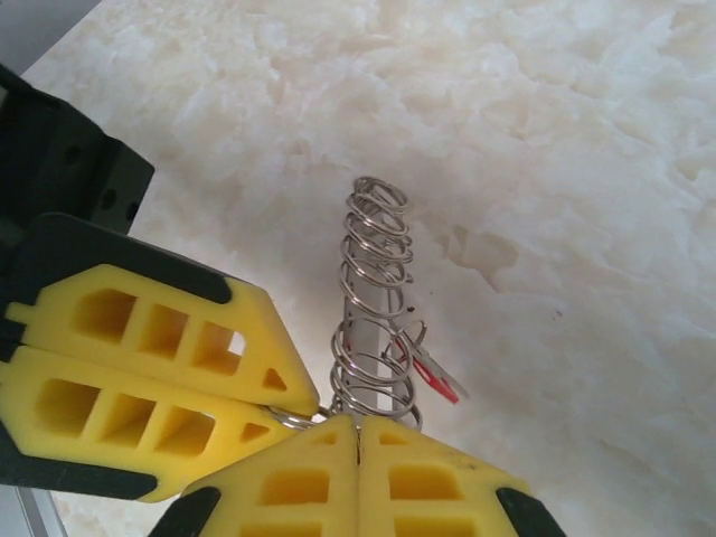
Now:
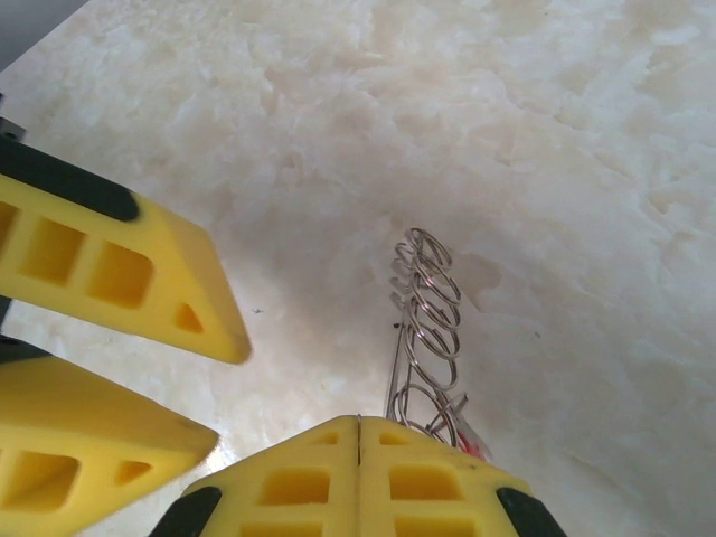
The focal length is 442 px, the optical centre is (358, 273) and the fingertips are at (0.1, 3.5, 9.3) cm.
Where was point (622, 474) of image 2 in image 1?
[655, 457]
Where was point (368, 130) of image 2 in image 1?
[376, 112]
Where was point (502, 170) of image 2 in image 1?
[517, 145]
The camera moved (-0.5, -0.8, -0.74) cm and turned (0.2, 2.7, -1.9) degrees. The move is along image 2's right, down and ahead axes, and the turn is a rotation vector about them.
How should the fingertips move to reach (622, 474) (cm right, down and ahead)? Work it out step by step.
Same point in image 1: (655, 457)
Lens distortion: small
Corrected for the turn = (655, 457) rotated by (-0.2, -2.7, 1.9) degrees = (620, 463)
Parallax in y = 463 − 474 = -11 px
Pixels from centre = 463 − 273 = 190 px
Depth = (focal length × move down − pixels from centre × move ahead) ÷ parallax = (442 × (-0.8) − 190 × (-0.74)) ÷ (-11) = (-353.6 − (-140.6)) ÷ (-11) = -213 ÷ (-11) = 19.4 cm
Right of the camera ≈ 11.8 cm
Down from the camera ≈ 9.0 cm
From the fingertips = (right, down, depth) − fingertips = (11.8, 9.0, 19.4) − (0.1, 3.5, 9.3) = (11.7, 5.5, 10.1) cm
Is that point where the fingertips would close? no
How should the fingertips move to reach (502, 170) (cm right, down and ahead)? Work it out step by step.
Same point in image 1: (517, 145)
Lens distortion: small
Corrected for the turn = (517, 145) rotated by (-0.2, -2.7, 1.9) degrees = (498, 154)
Parallax in y = 154 − 170 = -16 px
Pixels from centre = 154 − 273 = -119 px
Depth = (focal length × move down − pixels from centre × move ahead) ÷ parallax = (442 × (-0.8) − (-119) × (-0.74)) ÷ (-16) = (-353.6 − 88.06) ÷ (-16) = -441.66 ÷ (-16) = 27.6 cm
Right of the camera = (x − centre x) × depth ÷ focal length = (502 − 358) × 27.6 ÷ 442 = 9.0 cm
Down from the camera = (y − centre y) × depth ÷ focal length = (170 − 273) × 27.6 ÷ 442 = -6.4 cm
From the fingertips = (right, down, depth) − fingertips = (9.0, -6.4, 27.6) − (0.1, 3.5, 9.3) = (8.9, -9.9, 18.3) cm
Is that point where the fingertips would close? no
